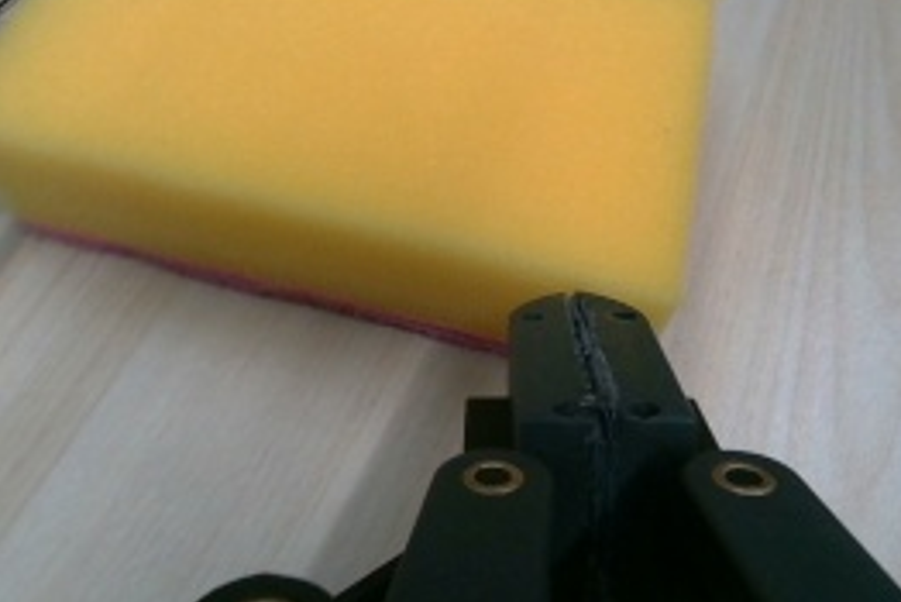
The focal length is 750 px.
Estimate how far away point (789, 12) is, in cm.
18.1
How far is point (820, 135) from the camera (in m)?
0.163
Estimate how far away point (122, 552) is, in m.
0.109
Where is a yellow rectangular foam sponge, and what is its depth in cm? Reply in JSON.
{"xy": [321, 94], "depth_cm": 11.8}
